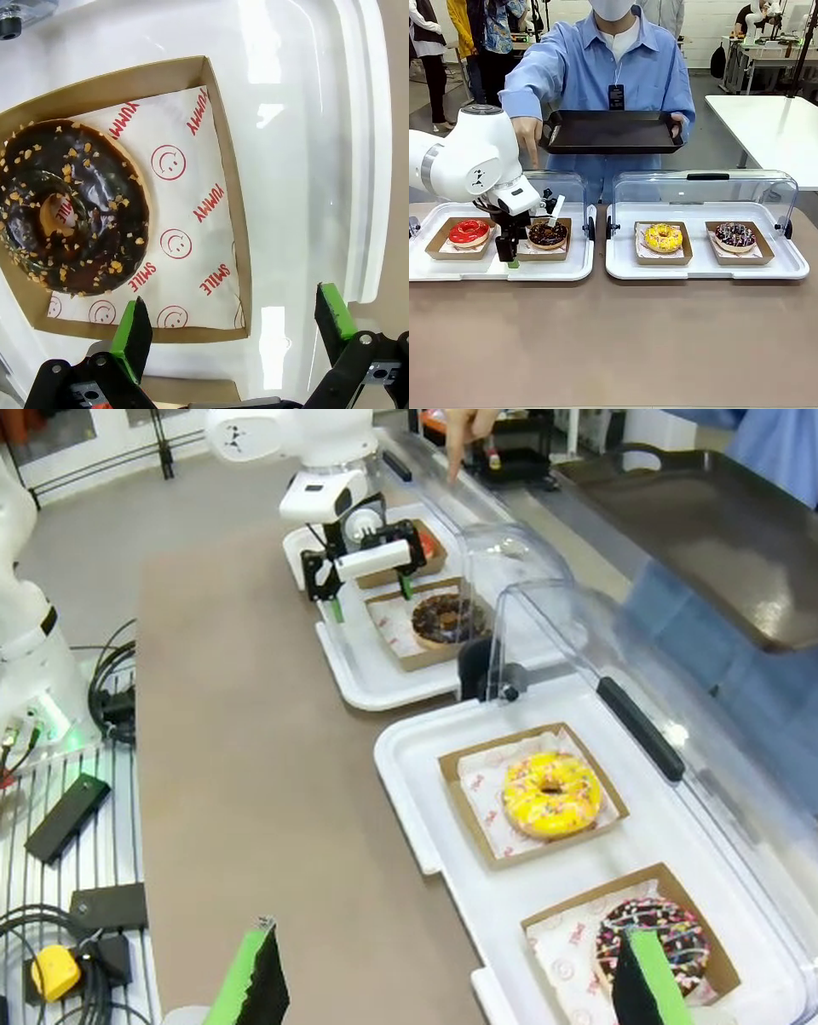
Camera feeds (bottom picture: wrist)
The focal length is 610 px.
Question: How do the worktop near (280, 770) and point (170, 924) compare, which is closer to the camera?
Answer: point (170, 924)

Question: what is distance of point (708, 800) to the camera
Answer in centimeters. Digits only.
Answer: 33.2

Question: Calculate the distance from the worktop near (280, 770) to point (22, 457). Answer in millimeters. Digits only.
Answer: 4171

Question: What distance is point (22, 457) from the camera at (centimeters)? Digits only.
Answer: 338.1

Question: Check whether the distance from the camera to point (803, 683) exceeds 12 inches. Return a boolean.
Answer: True

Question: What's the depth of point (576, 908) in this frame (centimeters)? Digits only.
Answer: 47.6

